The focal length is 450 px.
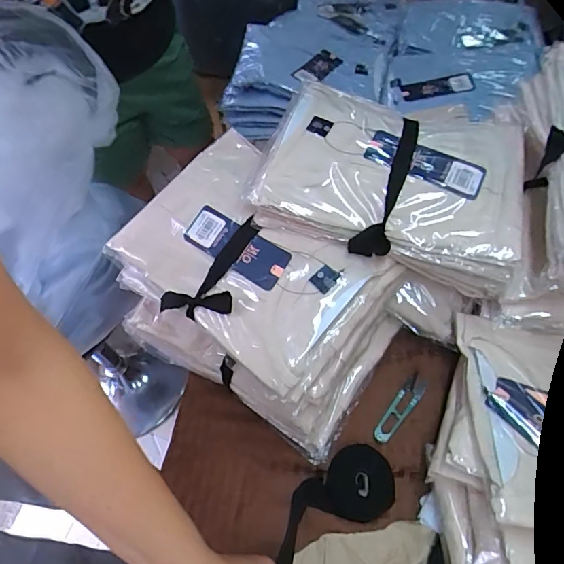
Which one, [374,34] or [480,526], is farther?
[374,34]

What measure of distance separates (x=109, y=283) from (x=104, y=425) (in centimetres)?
48.1

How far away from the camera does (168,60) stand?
999mm

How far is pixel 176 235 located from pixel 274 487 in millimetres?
308

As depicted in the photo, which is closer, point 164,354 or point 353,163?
point 353,163

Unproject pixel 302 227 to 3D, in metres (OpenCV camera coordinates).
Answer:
(0.022, -0.057, 0.471)

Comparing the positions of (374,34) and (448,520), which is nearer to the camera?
(448,520)

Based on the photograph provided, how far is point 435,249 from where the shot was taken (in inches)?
17.56

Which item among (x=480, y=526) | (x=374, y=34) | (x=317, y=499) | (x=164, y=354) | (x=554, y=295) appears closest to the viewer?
(x=480, y=526)

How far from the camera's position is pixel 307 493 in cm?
51.6

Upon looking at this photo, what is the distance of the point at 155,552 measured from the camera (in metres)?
0.341

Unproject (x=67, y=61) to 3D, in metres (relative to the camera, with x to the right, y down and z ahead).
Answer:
(-0.341, -0.351, 0.717)

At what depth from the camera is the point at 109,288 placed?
77.8cm

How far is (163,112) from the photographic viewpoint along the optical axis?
40.12 inches

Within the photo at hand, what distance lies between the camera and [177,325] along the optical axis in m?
0.553

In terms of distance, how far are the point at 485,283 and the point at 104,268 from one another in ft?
1.936

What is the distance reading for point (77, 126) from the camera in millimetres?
622

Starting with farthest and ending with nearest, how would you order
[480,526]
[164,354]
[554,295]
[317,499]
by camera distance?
[164,354] → [317,499] → [554,295] → [480,526]

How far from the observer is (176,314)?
55.1 centimetres

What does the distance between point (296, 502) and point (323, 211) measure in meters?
0.328

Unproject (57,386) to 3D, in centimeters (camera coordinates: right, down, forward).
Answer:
(-15.3, 7.1, 30.7)

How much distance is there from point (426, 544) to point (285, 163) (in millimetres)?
426

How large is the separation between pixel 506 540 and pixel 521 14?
0.972 metres
